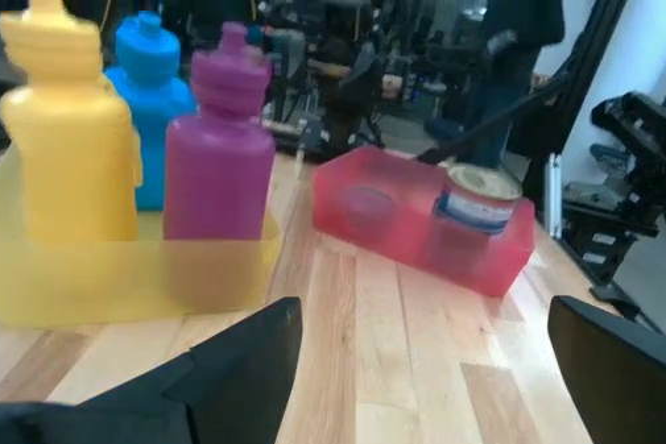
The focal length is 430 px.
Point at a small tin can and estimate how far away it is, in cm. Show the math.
Pixel: (480, 193)
Endpoints: (446, 184), (511, 211)
Apparent size = sqrt((511 - 446)**2 + (211 - 184)**2) = 70 px
True size ~ 7.4 cm
Depth = focal length * true size / apparent size = 430 * 7.4 / 70 = 45.5 cm
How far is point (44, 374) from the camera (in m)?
0.247
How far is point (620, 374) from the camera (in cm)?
7.9
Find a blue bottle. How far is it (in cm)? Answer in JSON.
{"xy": [156, 92], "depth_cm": 37.0}
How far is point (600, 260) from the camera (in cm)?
84.0
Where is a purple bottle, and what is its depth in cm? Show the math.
Pixel: (220, 144)
Endpoints: (217, 239), (225, 24)
Apparent size = sqrt((225 - 217)**2 + (239 - 24)**2) = 215 px
True size ~ 14.2 cm
Depth = focal length * true size / apparent size = 430 * 14.2 / 215 = 28.4 cm
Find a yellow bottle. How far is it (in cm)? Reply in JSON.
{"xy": [65, 113], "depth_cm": 25.2}
